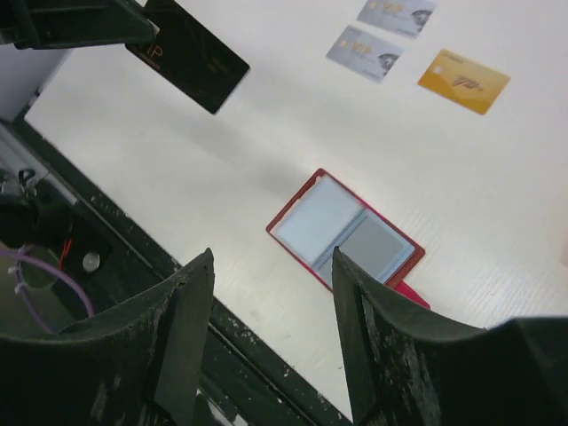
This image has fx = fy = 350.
Q1. Reading this image like a line of Arabic text, which would you reach first, the dark credit card at pixel x=186, y=53 or the edge-on grey card at pixel x=367, y=55?
A1. The edge-on grey card

Q2. If the column index for the edge-on grey card at pixel x=367, y=55 were accidentally copied from the dark credit card at pixel x=186, y=53, would it be too small or too large, with columns numbered left to right?
A2. Too small

Q3. A robot ignoring depth compares the image sizes of the dark credit card at pixel x=186, y=53 and the edge-on grey card at pixel x=367, y=55. Would it overestimate or underestimate the true size of the dark credit card at pixel x=186, y=53 relative to the edge-on grey card at pixel x=367, y=55?
A3. Overestimate

